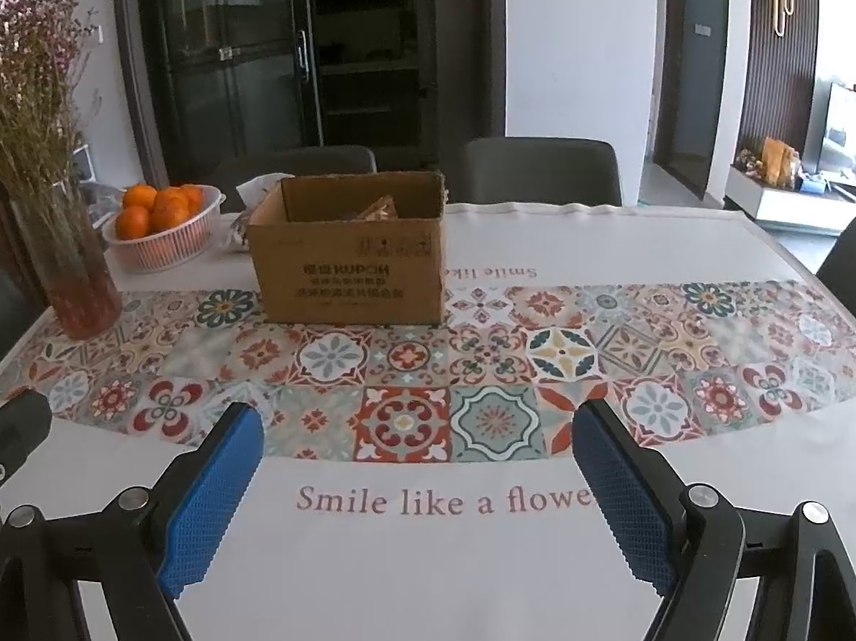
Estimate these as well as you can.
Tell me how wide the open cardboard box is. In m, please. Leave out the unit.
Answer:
0.231
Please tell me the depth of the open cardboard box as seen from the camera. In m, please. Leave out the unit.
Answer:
0.507
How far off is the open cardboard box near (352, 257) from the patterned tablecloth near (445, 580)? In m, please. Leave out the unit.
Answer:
0.353
